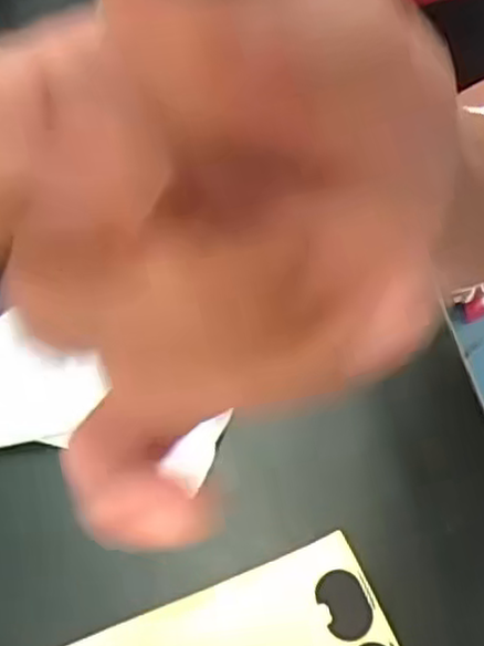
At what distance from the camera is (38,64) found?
12.9 centimetres

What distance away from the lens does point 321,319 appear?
118 millimetres

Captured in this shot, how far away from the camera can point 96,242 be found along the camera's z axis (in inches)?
4.34

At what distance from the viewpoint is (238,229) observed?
0.369 feet

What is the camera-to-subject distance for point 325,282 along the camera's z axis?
11.7cm

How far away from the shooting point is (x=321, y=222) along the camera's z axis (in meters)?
0.113

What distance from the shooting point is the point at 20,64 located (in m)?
0.128

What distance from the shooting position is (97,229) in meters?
0.110
